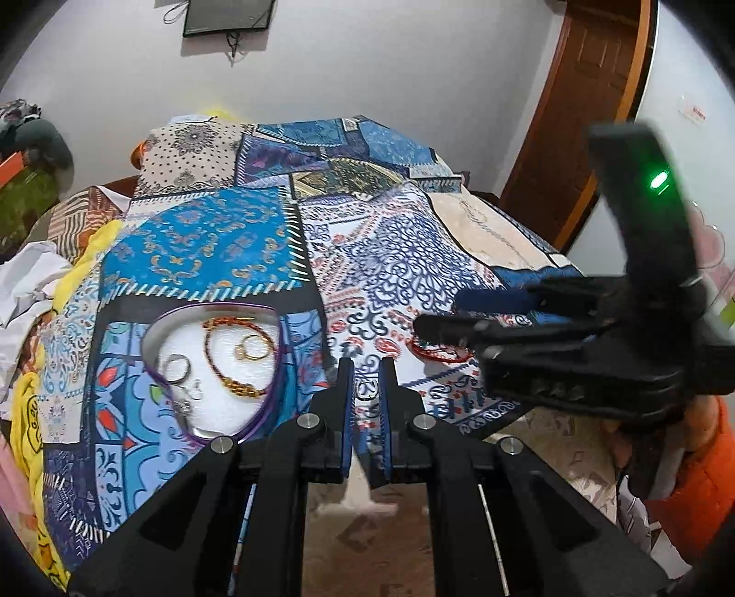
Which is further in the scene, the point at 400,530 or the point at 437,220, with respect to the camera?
the point at 437,220

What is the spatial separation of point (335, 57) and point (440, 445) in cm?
155.5

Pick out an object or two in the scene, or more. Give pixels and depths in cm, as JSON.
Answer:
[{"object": "patchwork cloth", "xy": [257, 239], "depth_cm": 26.5}, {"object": "heart-shaped box", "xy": [212, 368], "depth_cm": 14.2}]

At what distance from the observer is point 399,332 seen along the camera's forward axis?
0.18m

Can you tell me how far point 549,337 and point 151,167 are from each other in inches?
25.99

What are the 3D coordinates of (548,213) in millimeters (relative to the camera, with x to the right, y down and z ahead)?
(1235, -565, 1593)

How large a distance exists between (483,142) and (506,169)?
0.37 m

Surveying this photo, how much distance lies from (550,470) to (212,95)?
5.057ft

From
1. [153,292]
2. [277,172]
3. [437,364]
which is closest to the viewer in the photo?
[437,364]

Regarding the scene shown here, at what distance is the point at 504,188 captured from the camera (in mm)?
2008

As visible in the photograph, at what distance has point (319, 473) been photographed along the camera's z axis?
0.07 metres

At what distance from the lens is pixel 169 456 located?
119 millimetres

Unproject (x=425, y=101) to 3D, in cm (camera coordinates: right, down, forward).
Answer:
(33.4, -114.9, 135.8)

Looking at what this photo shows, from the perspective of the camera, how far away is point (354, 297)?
8.00 inches

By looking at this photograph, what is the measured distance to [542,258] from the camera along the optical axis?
13.33 inches

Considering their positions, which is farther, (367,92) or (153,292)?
(367,92)

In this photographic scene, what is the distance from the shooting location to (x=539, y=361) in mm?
82

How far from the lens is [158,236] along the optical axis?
23.2 centimetres
